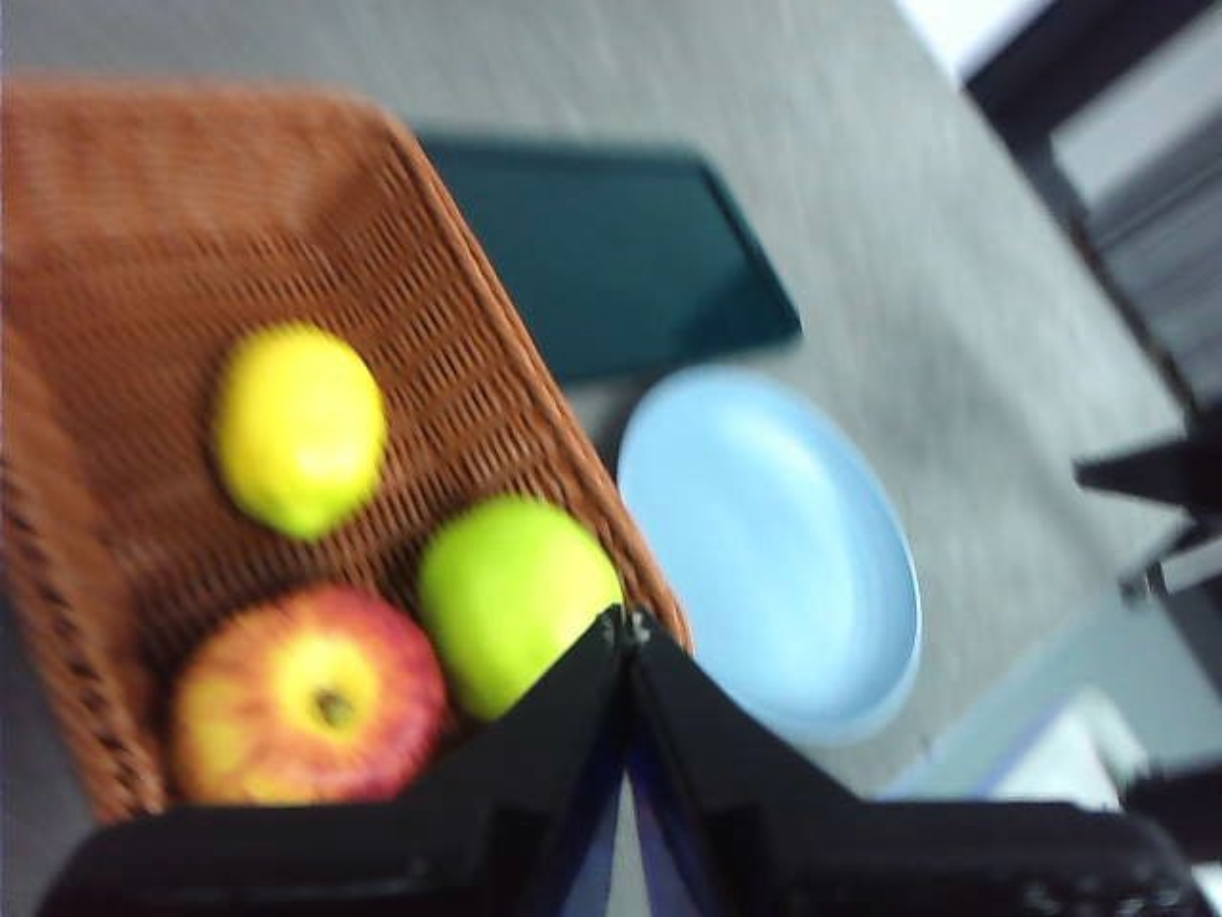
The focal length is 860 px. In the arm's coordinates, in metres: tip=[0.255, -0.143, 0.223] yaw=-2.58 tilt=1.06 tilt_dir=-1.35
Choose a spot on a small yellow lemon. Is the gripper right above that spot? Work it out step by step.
Small yellow lemon: at (298, 430)
Going straight down, the gripper lands at: (300, 862)
Gap right in the image ≈ -0.039 m
Gap up in the image ≈ 0.119 m
Image right, in the arm's axes = (cos(yaw), sin(yaw)) = (cos(-2.58), sin(-2.58)) = (-0.846, -0.533)
Image up, in the arm's axes = (-sin(yaw), cos(yaw)) = (0.533, -0.846)
Move = gap right * image right + gap up * image up = -0.039 * (-0.846, -0.533) + 0.119 * (0.533, -0.846) = (0.096, -0.080) m
Goal = tip + move = (0.255, -0.143) + (0.096, -0.080) = (0.351, -0.223) m
Distance to move = sqrt(0.096^2 + (-0.080)^2) = 0.125 m
Lined up (within 0.02 m)? 0.125 >= 0.02, so no
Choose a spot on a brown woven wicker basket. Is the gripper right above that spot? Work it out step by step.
Brown woven wicker basket: at (487, 409)
Going straight down, the gripper lands at: (300, 862)
Gap right in the image ≈ 0.032 m
Gap up in the image ≈ 0.171 m
Image right, in the arm's axes = (cos(yaw), sin(yaw)) = (cos(-2.58), sin(-2.58)) = (-0.846, -0.533)
Image up, in the arm's axes = (-sin(yaw), cos(yaw)) = (0.533, -0.846)
Move = gap right * image right + gap up * image up = 0.032 * (-0.846, -0.533) + 0.171 * (0.533, -0.846) = (0.064, -0.162) m
Goal = tip + move = (0.255, -0.143) + (0.064, -0.162) = (0.319, -0.305) m
Distance to move = sqrt(0.064^2 + (-0.162)^2) = 0.174 m
Lined up (within 0.02 m)? 0.174 >= 0.02, so no
